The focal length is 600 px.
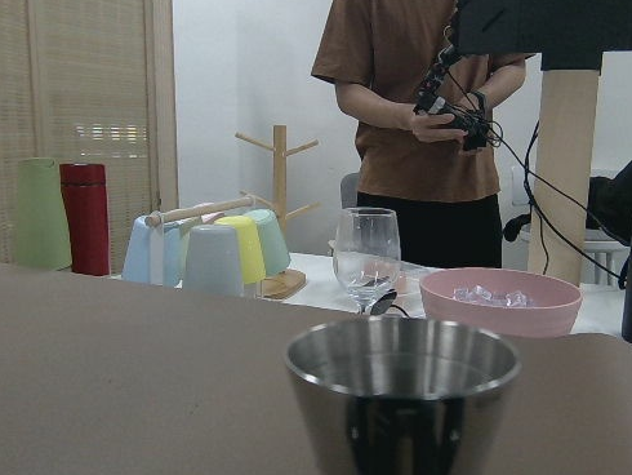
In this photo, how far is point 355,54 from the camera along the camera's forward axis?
1.484 metres

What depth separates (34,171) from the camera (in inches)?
32.11

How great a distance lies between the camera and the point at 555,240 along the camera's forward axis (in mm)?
1055

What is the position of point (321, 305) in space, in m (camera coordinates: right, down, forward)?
(0.010, 0.112, 0.987)

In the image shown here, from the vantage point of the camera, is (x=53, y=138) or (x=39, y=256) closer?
(x=39, y=256)

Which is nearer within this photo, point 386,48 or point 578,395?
point 578,395

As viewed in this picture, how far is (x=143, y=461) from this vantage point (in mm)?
332

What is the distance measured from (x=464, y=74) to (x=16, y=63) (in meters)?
1.113

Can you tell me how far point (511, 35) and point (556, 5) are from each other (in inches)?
3.40

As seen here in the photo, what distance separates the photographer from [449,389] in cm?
17.3

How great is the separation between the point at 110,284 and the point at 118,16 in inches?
55.14

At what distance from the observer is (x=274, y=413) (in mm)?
388

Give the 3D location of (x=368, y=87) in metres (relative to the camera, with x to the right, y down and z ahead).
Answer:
(0.134, -0.384, 1.530)

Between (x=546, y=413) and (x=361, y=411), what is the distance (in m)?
0.298

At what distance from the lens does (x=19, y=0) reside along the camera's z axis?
153.6cm

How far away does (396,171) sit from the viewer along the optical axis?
5.005 ft

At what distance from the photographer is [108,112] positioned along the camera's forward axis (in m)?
1.849

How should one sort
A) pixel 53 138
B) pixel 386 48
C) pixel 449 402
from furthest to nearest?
pixel 53 138 → pixel 386 48 → pixel 449 402

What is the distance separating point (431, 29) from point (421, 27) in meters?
0.025

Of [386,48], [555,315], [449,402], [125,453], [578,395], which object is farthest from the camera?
[386,48]

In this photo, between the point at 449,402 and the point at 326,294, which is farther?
the point at 326,294

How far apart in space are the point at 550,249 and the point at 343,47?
73.9 cm

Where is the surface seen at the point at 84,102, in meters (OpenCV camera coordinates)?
(-0.664, -0.387, 1.767)
